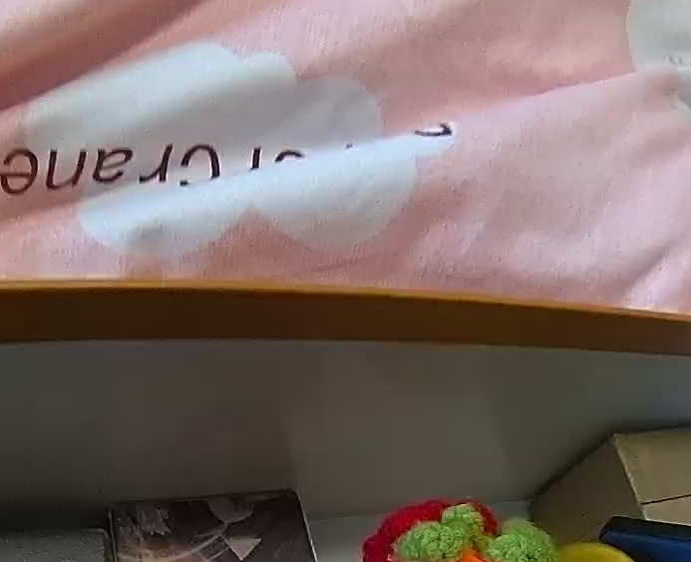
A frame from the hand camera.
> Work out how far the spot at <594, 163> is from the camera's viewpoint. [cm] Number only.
32.1
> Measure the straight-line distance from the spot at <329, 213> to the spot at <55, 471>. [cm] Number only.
14.0
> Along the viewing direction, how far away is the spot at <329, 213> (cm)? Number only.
27.3
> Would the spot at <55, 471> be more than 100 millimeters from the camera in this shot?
yes
